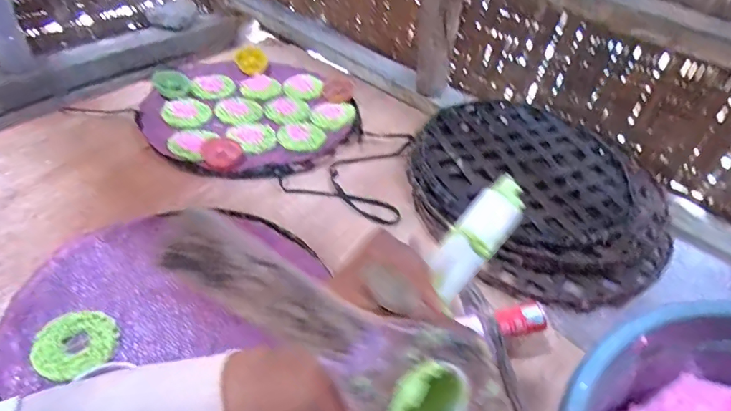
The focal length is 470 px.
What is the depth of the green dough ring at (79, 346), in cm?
50.5
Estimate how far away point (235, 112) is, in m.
0.814
